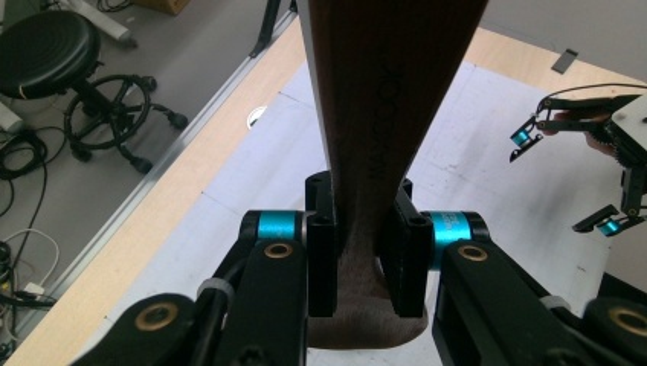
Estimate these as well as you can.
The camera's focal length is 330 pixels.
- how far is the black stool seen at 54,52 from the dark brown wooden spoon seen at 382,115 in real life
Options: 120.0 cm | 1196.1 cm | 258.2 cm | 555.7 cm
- 120.0 cm
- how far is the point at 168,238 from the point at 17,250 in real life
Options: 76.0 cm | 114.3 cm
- 114.3 cm
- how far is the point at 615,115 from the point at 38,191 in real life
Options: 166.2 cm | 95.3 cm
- 166.2 cm
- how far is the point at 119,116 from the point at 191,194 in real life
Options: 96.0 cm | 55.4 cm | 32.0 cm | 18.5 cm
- 96.0 cm
